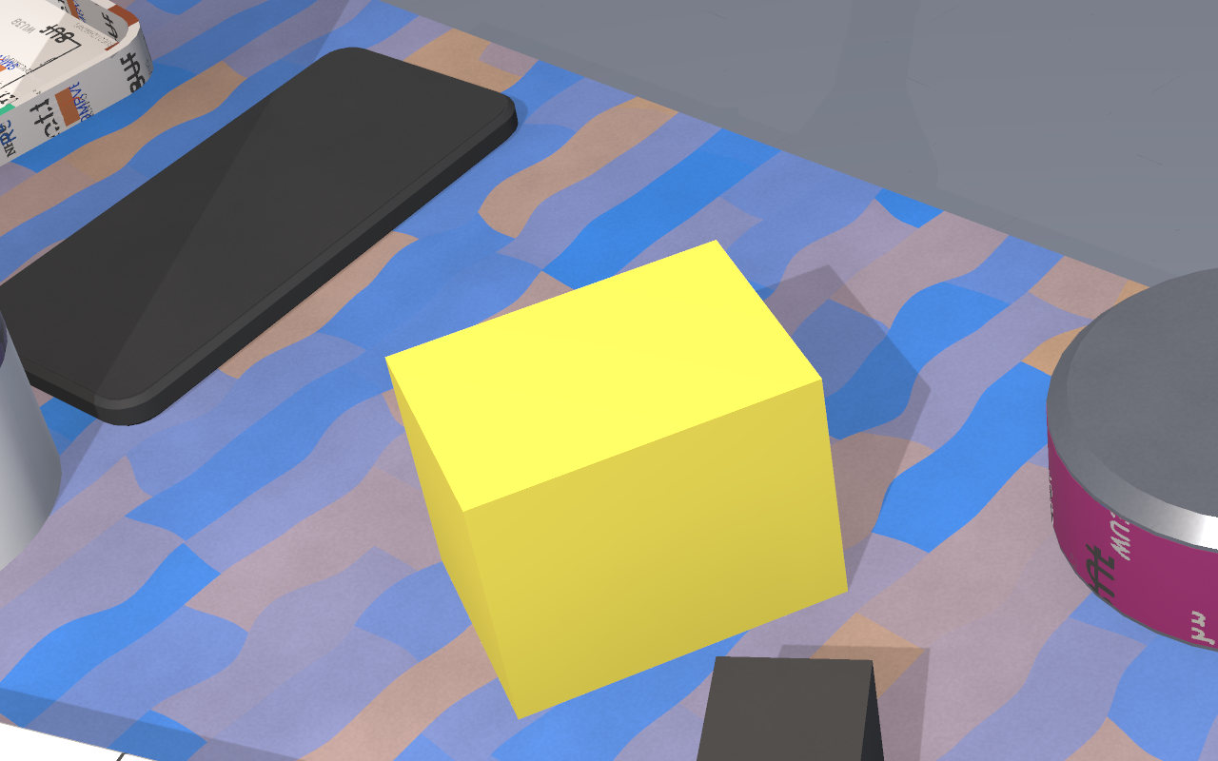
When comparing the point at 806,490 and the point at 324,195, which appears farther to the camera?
the point at 324,195

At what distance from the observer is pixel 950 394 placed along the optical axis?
1.655ft

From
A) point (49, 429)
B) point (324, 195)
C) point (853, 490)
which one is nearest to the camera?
point (853, 490)

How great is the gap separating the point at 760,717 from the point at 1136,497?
0.083 m

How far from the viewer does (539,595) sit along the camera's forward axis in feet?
1.419

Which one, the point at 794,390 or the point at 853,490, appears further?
the point at 853,490

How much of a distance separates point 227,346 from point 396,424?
0.175 feet

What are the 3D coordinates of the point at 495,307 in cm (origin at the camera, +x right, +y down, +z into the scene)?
(-2.8, -1.8, 55.5)

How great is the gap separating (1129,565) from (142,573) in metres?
0.213

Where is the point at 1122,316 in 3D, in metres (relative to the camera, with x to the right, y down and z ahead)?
(0.104, -0.013, 0.461)

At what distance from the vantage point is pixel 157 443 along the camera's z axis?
0.534m

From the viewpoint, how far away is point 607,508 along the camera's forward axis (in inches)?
16.78

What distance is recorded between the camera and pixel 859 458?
493mm

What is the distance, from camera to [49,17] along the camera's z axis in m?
0.696

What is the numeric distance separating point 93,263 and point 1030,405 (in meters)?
0.241

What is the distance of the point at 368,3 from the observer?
0.680 metres

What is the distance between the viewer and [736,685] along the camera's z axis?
0.409m
